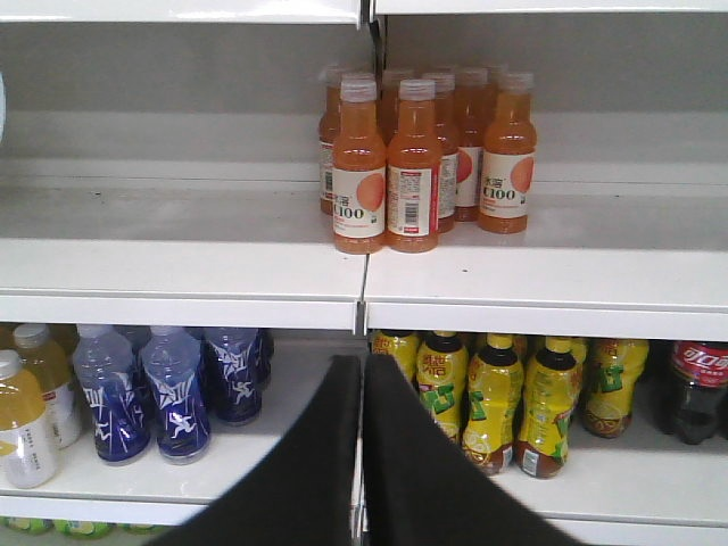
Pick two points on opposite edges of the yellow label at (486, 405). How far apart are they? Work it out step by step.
Physical size ≈ 5.3 cm
Endpoints: (470, 404), (514, 409)
Apparent size = √((514 - 470)² + (409 - 404)²) = 44 px
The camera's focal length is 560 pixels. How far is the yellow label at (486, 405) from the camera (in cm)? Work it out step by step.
Depth = focal length × physical size / apparent size = 560 × 5.3 / 44 = 67.5 cm
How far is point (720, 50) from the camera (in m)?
0.765
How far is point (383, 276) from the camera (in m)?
0.623
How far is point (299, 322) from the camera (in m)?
0.589
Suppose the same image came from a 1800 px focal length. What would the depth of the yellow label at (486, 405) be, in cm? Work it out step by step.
Depth = focal length × physical size / apparent size = 1800 × 5.3 / 44 = 216.8 cm
